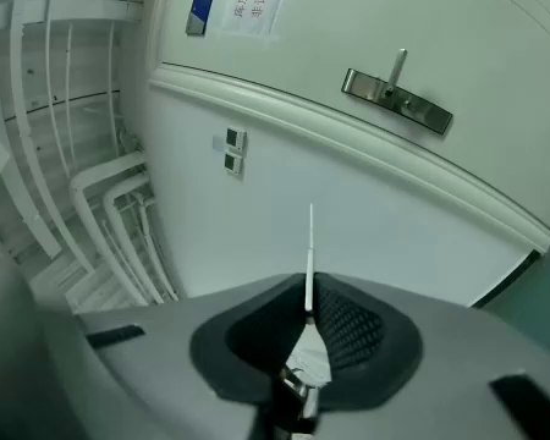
What's the distance to pixel (346, 73) from the camera position? Tell me briefly. -> Depth: 38 cm.
Is pixel (251, 187) nearer to the camera than pixel (248, 59), or the other way round? Tell me briefly. -> Going with pixel (248, 59).
which is deeper pixel (375, 165) or pixel (180, 100)
Answer in a sentence. -> Pixel (180, 100), it's more distant.
What's the range from the camera to pixel (201, 31)? Tell me briefly. -> About 47 cm from the camera.
what is distance of pixel (340, 110) to the camera
Tell me briefly. -> Around 45 cm.
Determine the distance from pixel (346, 73) to pixel (251, 187). Tell me briefly. -> Best guess: 56 cm.
